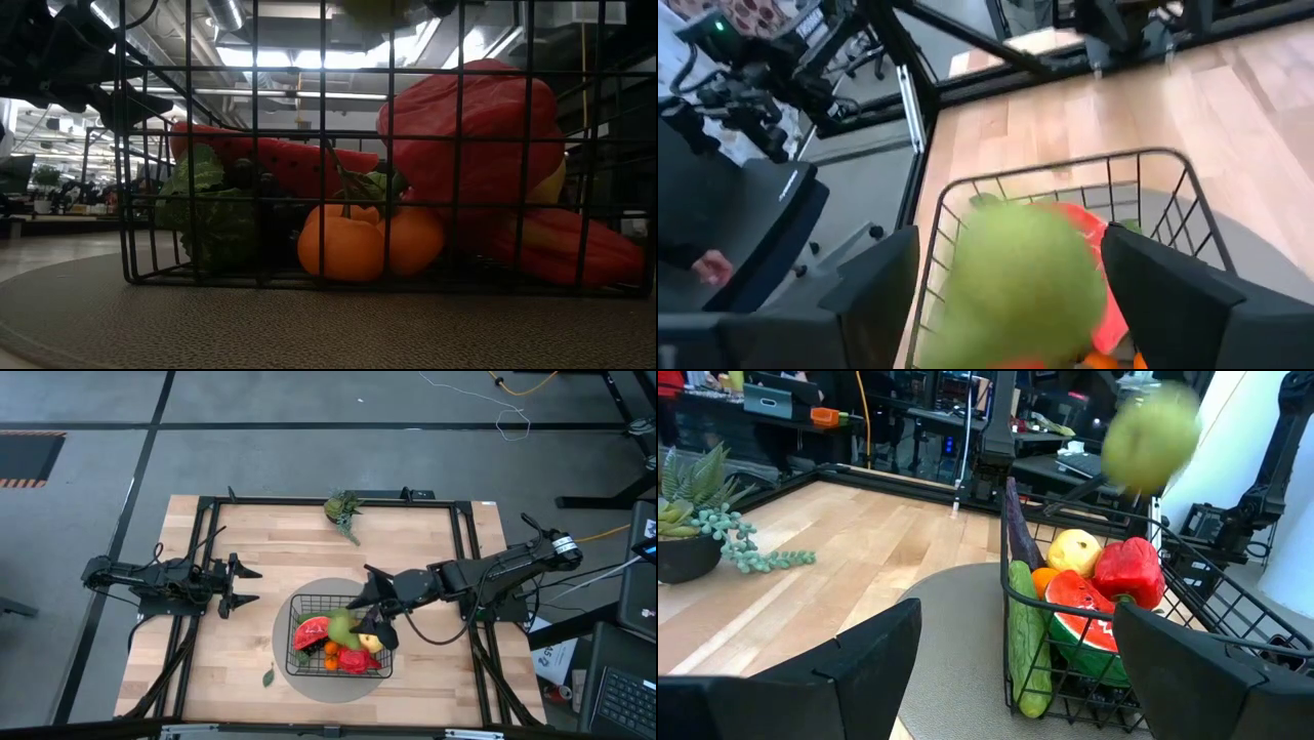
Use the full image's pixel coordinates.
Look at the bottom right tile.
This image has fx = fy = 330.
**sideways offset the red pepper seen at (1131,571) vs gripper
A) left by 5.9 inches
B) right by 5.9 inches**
B) right by 5.9 inches

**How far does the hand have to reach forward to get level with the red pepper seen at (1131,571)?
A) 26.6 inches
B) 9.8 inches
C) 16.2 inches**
B) 9.8 inches

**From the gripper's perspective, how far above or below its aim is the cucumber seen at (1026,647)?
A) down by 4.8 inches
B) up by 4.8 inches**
A) down by 4.8 inches

